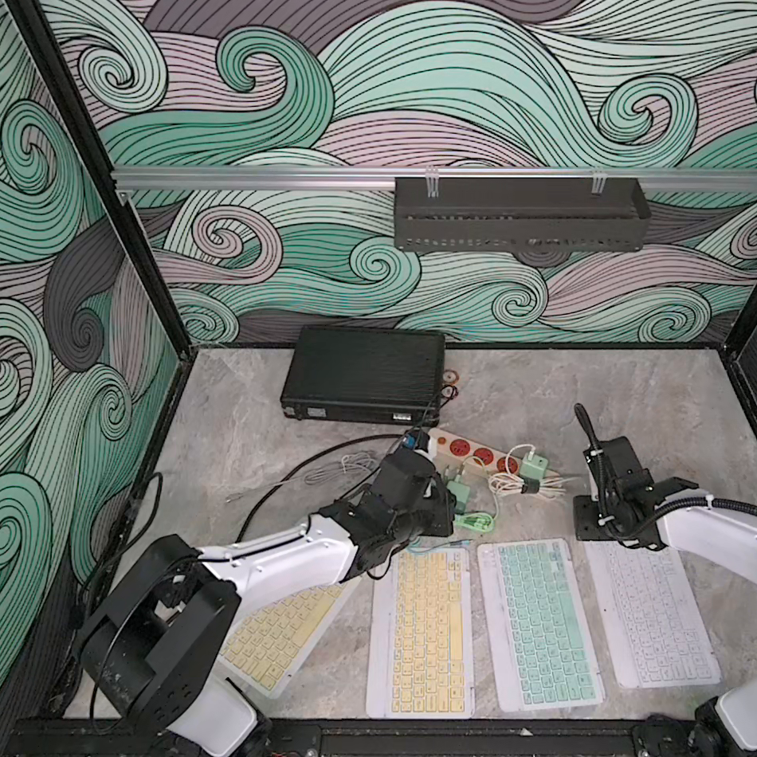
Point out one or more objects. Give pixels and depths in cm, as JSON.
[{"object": "green wireless keyboard", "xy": [545, 653], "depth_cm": 83.2}]
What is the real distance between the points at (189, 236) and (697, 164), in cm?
90.7
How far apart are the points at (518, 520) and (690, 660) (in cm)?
31.6
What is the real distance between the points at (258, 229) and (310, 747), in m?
0.845
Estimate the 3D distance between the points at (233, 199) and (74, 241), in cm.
26.0
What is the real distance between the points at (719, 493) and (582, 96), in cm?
69.9
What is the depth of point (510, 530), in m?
0.972
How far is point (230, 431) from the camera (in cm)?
109.8
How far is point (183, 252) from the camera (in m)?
1.107
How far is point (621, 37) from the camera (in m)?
0.829
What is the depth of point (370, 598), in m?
0.885
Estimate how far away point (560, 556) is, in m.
0.930
